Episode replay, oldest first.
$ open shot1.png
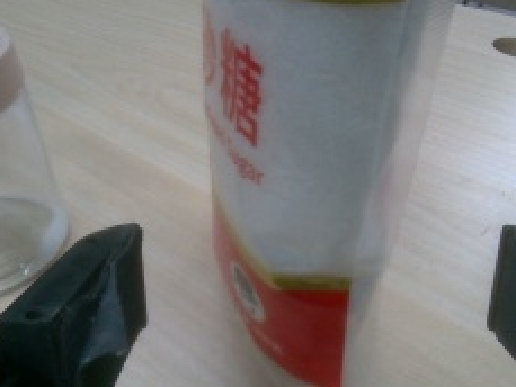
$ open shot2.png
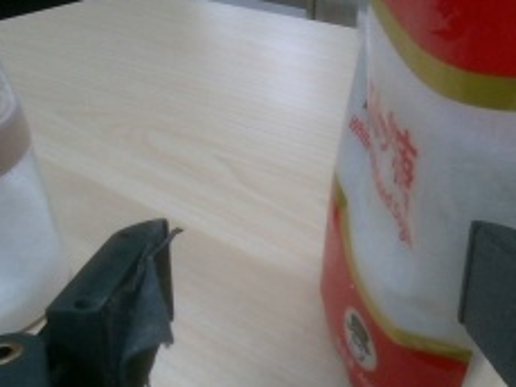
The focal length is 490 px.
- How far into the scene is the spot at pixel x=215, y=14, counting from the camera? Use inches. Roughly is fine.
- 25 in
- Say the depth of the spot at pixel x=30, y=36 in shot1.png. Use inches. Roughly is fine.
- 18 in
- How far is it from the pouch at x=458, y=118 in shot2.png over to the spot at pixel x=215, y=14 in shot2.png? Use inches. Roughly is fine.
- 23 in
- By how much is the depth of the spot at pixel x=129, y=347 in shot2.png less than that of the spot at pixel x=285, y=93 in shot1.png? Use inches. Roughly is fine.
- 1 in
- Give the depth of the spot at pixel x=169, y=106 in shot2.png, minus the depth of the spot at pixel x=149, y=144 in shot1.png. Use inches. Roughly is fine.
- 5 in
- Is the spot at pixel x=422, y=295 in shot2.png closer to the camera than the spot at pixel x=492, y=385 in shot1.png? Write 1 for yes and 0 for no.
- 1
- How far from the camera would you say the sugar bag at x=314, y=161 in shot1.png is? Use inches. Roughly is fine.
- 4 in
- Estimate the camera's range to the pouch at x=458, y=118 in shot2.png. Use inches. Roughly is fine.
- 4 in
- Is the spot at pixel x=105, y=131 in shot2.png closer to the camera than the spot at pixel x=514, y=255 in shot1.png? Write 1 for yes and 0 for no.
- 0
